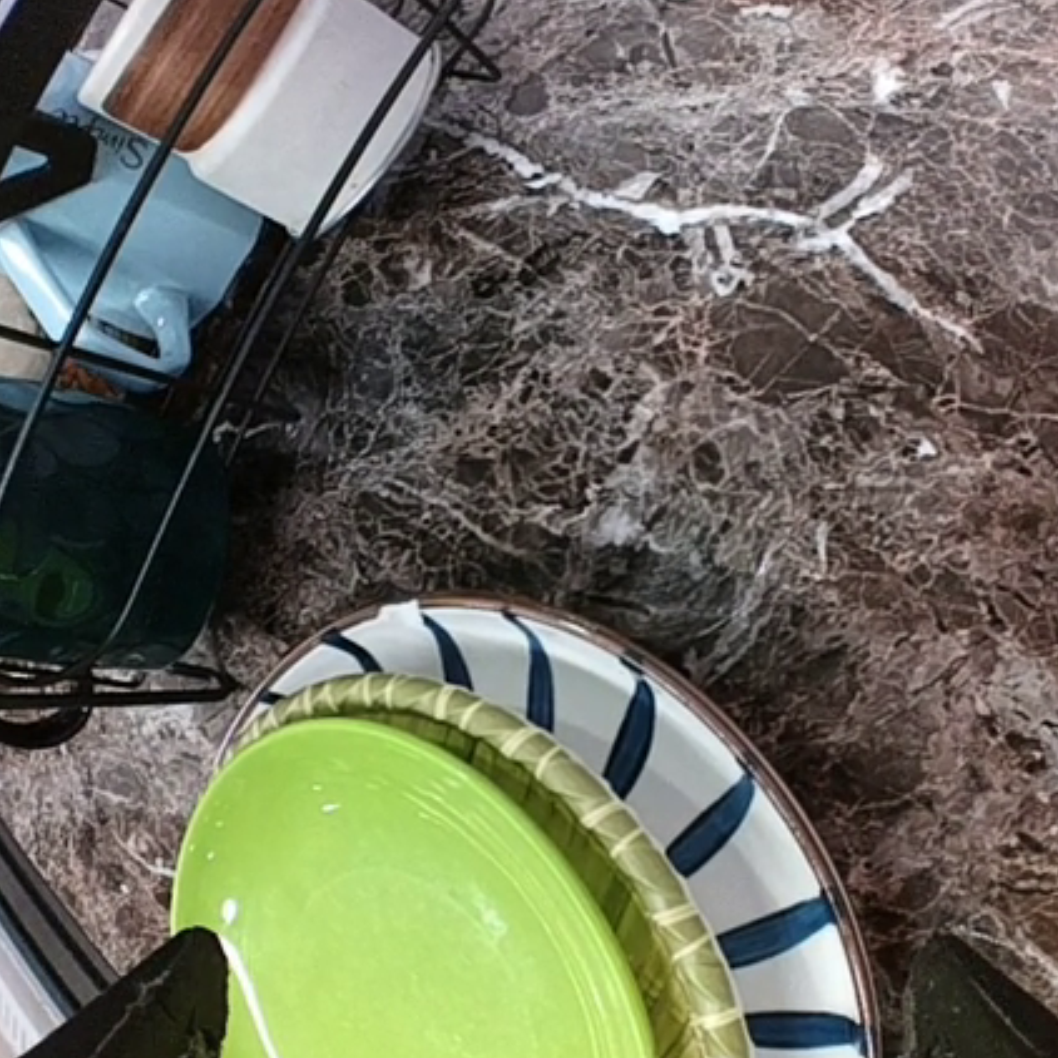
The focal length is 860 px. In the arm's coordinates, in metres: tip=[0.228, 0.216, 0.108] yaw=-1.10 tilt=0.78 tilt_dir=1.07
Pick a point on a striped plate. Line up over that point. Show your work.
Striped plate: pixel (698, 785)
Where the gripper would land: (757, 877)
Offset right in the image ≈ -0.013 m
Offset up in the image ≈ 0.018 m
Image right, in the arm's axes = (cos(yaw), sin(yaw)) = (cos(-1.10), sin(-1.10)) = (0.454, -0.891)
Image up, in the arm's axes = (-sin(yaw), cos(yaw)) = (0.891, 0.454)
Move = offset right × image right + offset up × image up = -0.013 × (0.454, -0.891) + 0.018 × (0.891, 0.454) = (0.010, 0.020) m
New position = tip + move = (0.228, 0.216) + (0.010, 0.020) = (0.238, 0.236) m
Distance to move = √(0.010² + 0.020²) = 0.022 m
Lined up already (within 0.02 m)? 0.022 ≥ 0.02, so no
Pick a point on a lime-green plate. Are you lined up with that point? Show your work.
Lime-green plate: pixel (434, 994)
Where the gripper would land: (757, 877)
Offset right in the image ≈ -0.071 m
Offset up in the image ≈ -0.032 m
Image right, in the arm's axes = (cos(yaw), sin(yaw)) = (cos(-1.10), sin(-1.10)) = (0.454, -0.891)
Image up, in the arm's axes = (-sin(yaw), cos(yaw)) = (0.891, 0.454)
Move = offset right × image right + offset up × image up = -0.071 × (0.454, -0.891) + (-0.032) × (0.891, 0.454) = (-0.061, 0.049) m
New position = tip + move = (0.228, 0.216) + (-0.061, 0.049) = (0.167, 0.265) m
Distance to move = √((-0.061)² + 0.049²) = 0.078 m
Lined up (within 0.02 m)? 0.078 ≥ 0.02, so no
